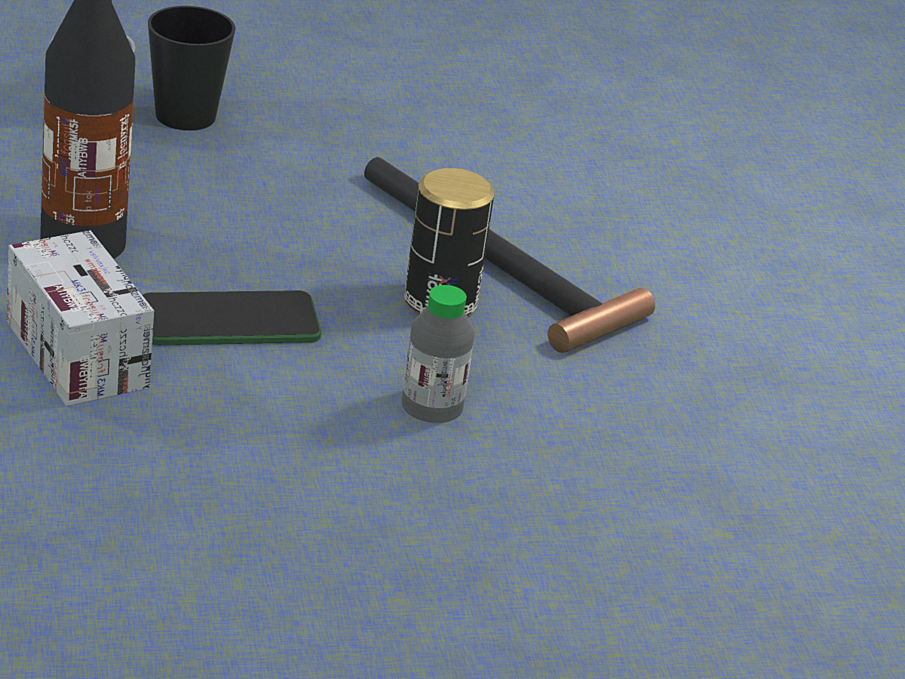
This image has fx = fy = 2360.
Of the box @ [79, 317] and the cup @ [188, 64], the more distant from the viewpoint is the cup.
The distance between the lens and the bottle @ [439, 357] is 191 cm.
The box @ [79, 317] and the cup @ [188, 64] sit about 46 cm from each other.
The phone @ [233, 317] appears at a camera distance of 203 cm.
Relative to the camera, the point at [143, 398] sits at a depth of 193 cm.
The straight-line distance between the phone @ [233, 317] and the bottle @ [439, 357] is 21 cm.
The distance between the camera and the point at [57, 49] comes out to 199 cm.
